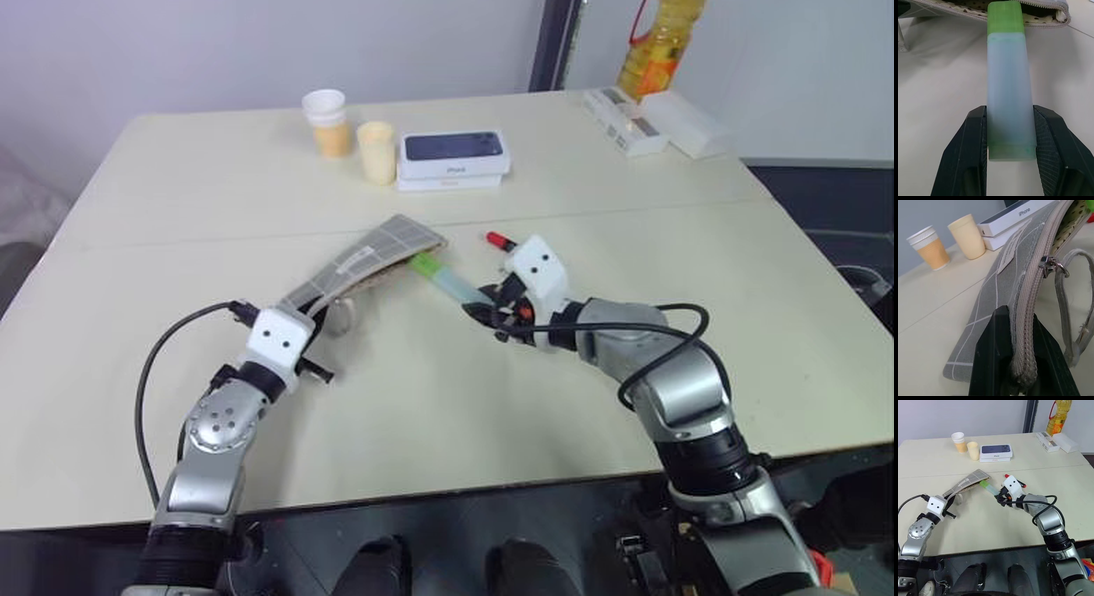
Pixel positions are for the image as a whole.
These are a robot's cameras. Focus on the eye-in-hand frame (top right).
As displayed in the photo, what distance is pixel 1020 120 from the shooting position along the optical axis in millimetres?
87

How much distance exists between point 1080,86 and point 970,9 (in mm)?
125

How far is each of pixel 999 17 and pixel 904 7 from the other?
0.344 feet

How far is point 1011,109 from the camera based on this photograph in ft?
0.29

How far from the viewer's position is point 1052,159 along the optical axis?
0.07 m

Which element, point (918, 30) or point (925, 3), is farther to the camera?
point (918, 30)

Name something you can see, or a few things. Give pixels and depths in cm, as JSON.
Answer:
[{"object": "highlighter", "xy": [1009, 77], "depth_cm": 9.8}]

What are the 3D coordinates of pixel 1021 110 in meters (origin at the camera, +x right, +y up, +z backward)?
(0.013, -0.006, -0.089)

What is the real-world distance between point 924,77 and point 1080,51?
0.583ft

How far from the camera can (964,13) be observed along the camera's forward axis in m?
0.14

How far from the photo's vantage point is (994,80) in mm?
97

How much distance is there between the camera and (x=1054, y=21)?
143mm

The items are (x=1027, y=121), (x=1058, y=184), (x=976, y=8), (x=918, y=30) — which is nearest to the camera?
(x=1058, y=184)

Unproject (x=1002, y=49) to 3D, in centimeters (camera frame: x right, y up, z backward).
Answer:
(0.4, 2.9, -10.6)

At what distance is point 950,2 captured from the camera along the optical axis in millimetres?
141

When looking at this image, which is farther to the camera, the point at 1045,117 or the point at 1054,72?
the point at 1054,72

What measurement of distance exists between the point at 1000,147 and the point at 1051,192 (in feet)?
0.09

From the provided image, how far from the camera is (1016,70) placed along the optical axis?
0.10 metres
